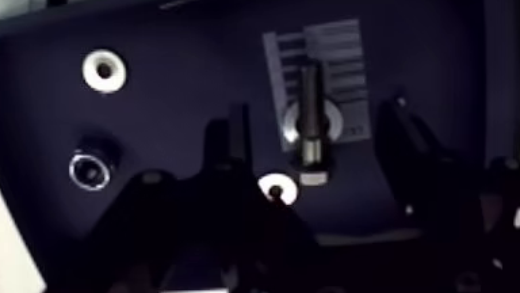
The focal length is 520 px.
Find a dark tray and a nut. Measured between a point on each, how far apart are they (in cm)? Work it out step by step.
Dark tray: at (425, 12), depth ≈ 18.2 cm
Nut: at (88, 170), depth ≈ 21.2 cm
Offset in the image plane ≈ 14.7 cm
Depth offset = 21.2 − 18.2 = 3.0 cm
Straight-line distance = √(offset in the image plane² + depth offset²) = √(14.7² + 3.0²) = 15.0 cm
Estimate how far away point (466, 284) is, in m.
0.08
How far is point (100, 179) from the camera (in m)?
0.21
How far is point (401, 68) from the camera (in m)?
0.19
